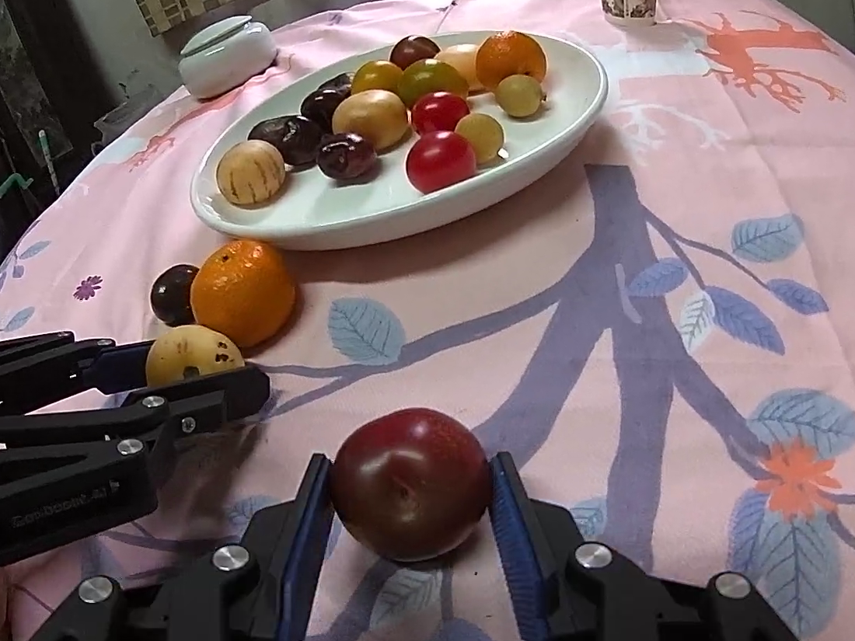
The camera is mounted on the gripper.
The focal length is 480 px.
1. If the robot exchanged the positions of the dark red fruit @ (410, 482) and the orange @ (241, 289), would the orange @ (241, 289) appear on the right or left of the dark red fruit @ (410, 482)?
Right
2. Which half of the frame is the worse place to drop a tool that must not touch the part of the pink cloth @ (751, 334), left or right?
Right
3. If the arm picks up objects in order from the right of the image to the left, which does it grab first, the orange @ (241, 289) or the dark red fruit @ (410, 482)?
The dark red fruit
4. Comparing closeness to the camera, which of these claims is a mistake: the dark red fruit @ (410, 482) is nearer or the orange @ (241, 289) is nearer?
The orange is nearer
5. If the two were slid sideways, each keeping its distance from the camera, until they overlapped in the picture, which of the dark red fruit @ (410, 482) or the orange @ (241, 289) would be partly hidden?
The orange
